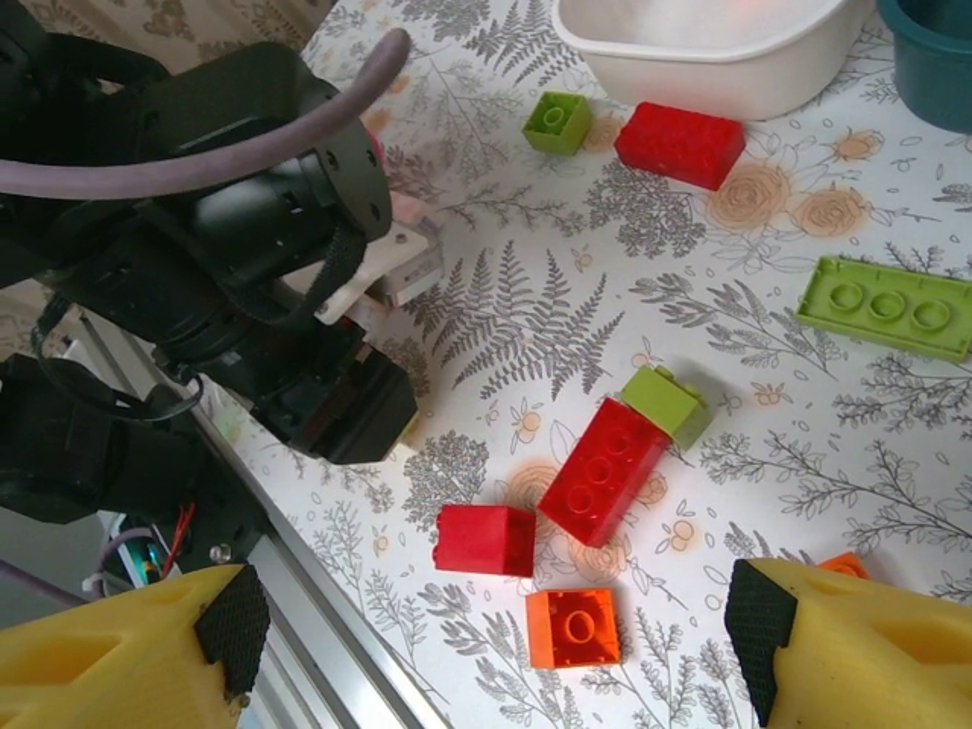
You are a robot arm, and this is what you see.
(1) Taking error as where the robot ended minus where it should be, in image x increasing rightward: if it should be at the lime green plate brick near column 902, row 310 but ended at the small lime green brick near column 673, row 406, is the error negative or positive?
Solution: negative
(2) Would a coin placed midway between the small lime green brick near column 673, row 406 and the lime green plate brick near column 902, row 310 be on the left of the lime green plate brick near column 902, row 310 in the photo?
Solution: yes
